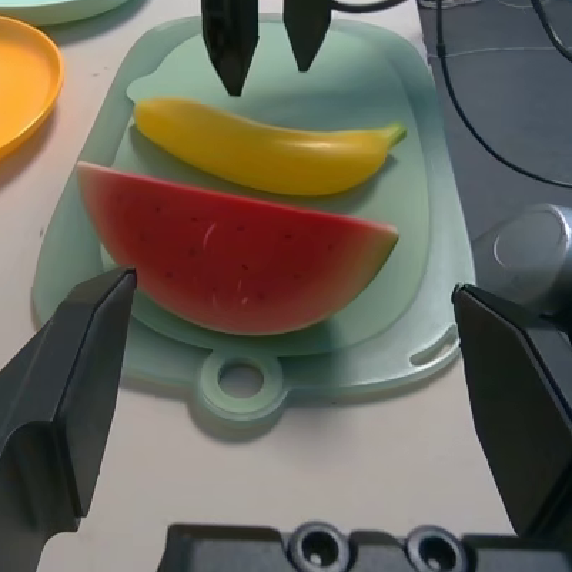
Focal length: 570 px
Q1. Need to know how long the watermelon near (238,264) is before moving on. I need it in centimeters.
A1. 10.6 cm.

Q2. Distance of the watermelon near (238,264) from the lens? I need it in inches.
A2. 8.3 in.

